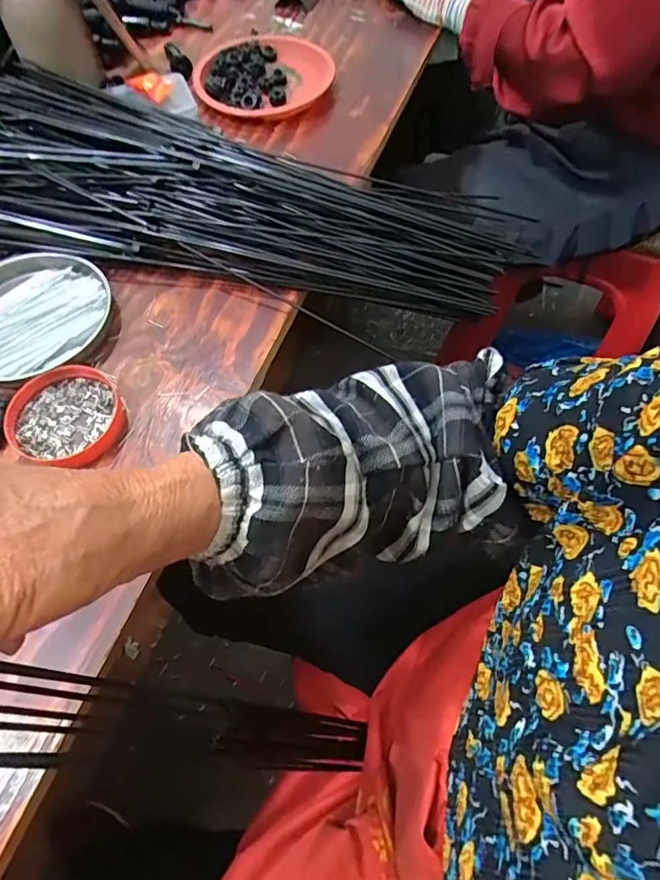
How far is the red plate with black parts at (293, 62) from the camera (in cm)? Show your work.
Edges: (192, 78), (334, 78)
Physical span ~ 16.3 cm
Span in the image = 334 - 192 = 142 px
Focal length ~ 520 px
Depth = focal length * physical span / span in the image = 520 * 16.3 / 142 = 59.7 cm
